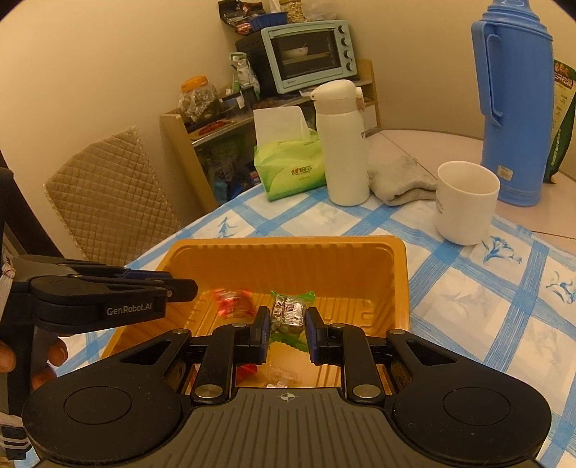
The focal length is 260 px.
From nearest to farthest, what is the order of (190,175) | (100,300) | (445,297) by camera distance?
(100,300)
(445,297)
(190,175)

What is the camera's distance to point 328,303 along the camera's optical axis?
285mm

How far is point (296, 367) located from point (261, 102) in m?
1.02

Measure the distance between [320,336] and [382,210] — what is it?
327 mm

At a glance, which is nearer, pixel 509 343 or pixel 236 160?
pixel 509 343

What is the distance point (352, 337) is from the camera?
0.284ft

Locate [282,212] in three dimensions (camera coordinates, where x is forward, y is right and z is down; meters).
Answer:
(0.439, -0.007, -0.059)

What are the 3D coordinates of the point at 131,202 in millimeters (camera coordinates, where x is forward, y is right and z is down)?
(907, -604, -180)

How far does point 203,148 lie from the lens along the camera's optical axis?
1.12 meters

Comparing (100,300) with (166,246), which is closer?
(100,300)

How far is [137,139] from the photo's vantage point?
83.6 cm

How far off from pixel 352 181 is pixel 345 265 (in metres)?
0.17

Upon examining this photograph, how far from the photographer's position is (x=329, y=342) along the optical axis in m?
0.10

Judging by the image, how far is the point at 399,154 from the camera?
50.8cm

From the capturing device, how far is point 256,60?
91.2cm

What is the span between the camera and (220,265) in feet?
1.04

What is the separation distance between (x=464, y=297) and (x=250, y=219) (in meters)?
0.34

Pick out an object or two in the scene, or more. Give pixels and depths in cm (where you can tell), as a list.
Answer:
- orange plastic tray (400, 274): 21.1 cm
- toaster oven (310, 54): 94.6 cm
- green-and-silver snack (288, 310): 14.4 cm
- quilted chair (104, 202): 84.1 cm
- red-wrapped snack (233, 302)
